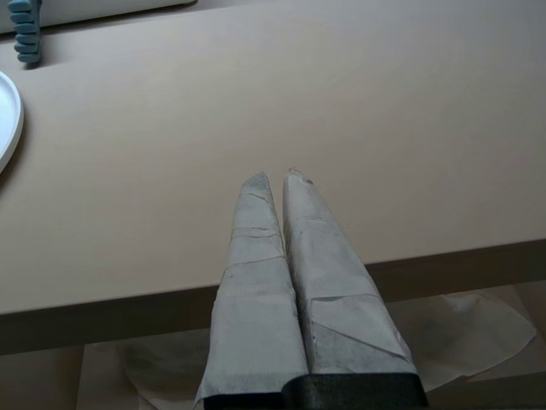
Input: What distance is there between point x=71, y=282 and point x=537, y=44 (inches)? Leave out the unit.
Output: 15.8
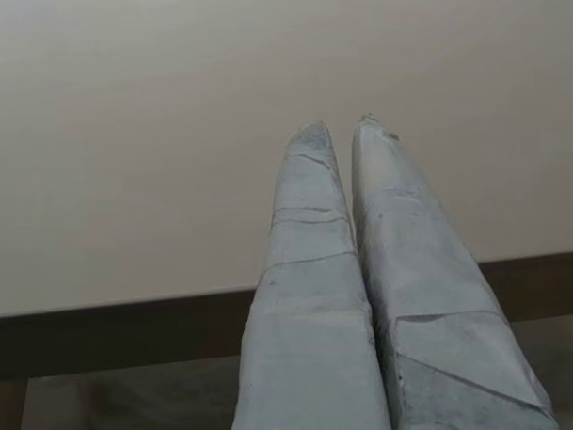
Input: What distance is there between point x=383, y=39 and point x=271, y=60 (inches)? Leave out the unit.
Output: 2.2
